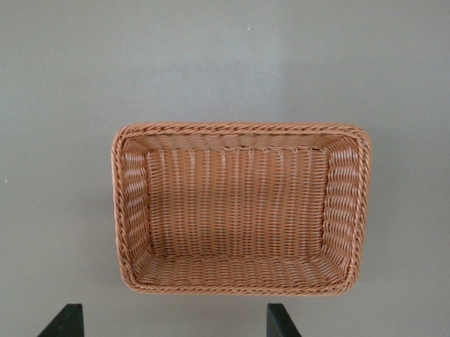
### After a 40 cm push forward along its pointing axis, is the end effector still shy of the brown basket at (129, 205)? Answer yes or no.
no

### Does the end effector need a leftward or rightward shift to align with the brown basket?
left

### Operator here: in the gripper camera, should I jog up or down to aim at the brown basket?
up

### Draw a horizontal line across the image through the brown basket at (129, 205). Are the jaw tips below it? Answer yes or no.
yes

